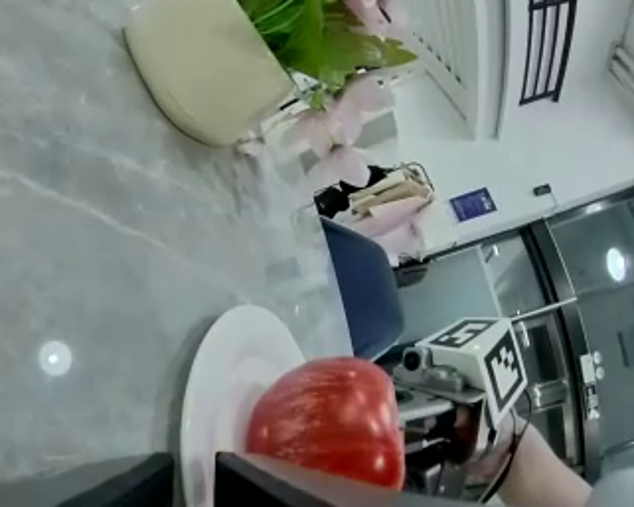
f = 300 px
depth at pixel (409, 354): 29.2 centimeters
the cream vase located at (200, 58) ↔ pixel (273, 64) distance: 4.6 centimeters
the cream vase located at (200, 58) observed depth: 16.7 centimeters
